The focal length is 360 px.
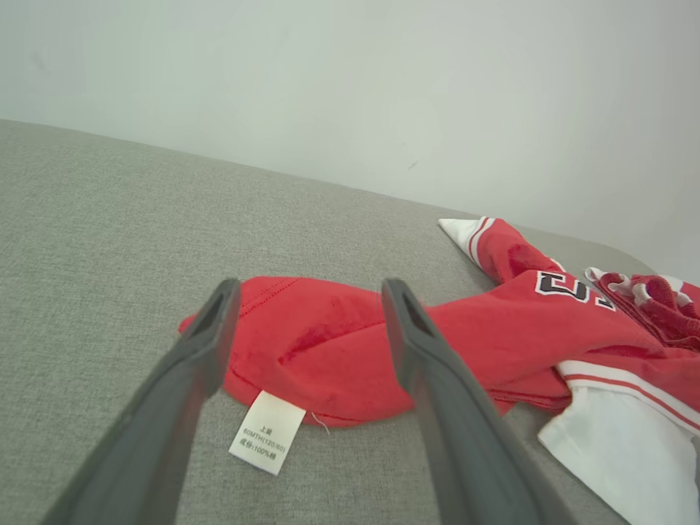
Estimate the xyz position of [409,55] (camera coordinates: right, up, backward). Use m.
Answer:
(0.084, 0.295, -0.507)

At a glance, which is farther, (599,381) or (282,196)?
(282,196)

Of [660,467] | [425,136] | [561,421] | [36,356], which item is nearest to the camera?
[36,356]

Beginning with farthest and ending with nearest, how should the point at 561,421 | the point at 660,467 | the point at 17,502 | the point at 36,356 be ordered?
the point at 660,467 > the point at 561,421 > the point at 36,356 > the point at 17,502

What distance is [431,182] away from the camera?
25.38 inches

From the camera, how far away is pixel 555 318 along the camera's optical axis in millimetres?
223

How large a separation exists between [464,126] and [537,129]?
0.132 meters

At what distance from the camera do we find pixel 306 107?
20.39 inches

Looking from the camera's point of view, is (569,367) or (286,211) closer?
(569,367)

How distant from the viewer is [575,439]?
0.715 feet

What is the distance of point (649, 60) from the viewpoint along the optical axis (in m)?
0.588

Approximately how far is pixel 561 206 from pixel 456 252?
1.632ft

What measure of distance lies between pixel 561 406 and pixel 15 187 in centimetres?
39.7

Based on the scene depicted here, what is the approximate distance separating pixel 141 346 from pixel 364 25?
487 mm

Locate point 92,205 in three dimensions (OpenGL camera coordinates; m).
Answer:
(-0.186, 0.042, -0.234)

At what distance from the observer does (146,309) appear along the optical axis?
0.605ft

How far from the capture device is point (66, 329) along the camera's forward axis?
0.160 m

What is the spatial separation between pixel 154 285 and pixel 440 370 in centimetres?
18.2

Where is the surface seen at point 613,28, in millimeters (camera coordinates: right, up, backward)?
(392, 348, -544)

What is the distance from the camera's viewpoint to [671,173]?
2.445 feet

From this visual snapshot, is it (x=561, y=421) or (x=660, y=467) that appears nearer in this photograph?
(x=561, y=421)

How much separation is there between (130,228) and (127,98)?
1.138ft

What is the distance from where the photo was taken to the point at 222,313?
84 mm
